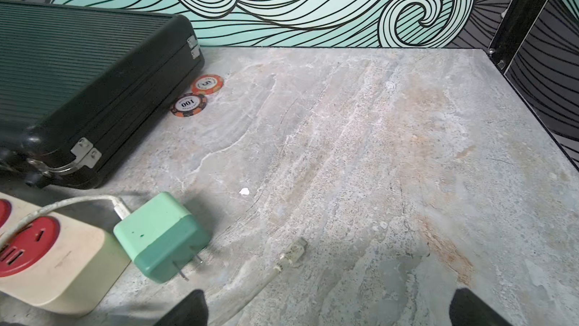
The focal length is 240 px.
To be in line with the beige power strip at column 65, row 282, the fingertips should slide 15.8 cm left.
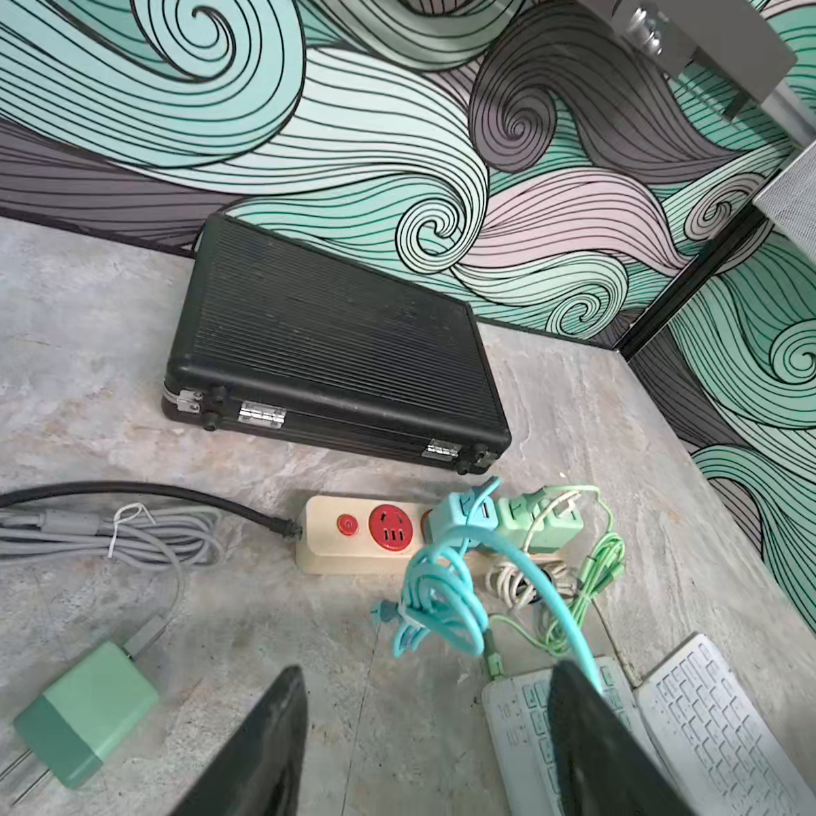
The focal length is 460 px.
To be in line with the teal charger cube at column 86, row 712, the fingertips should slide 16.3 cm left.
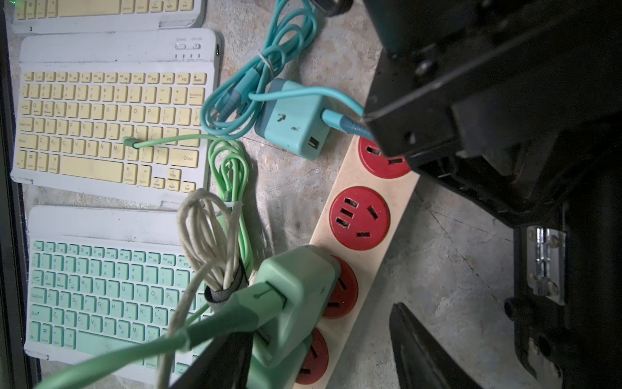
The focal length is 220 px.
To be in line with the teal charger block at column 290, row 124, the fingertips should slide 1.8 cm left.
